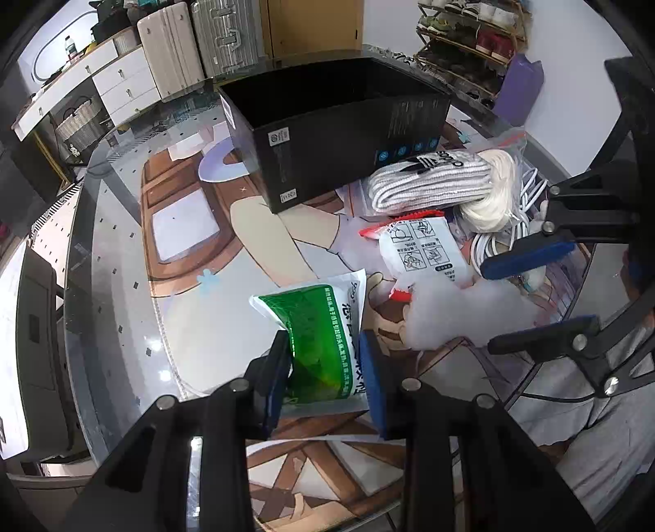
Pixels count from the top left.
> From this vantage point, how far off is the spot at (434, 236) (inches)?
Approximately 5.7 in
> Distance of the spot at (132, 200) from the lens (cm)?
Approximately 40.6 cm
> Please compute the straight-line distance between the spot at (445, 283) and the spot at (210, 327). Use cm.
Approximately 13.9 cm
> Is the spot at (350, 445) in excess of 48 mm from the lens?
Yes
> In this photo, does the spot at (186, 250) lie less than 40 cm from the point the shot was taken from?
Yes
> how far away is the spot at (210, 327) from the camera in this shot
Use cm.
Approximately 14.2 cm
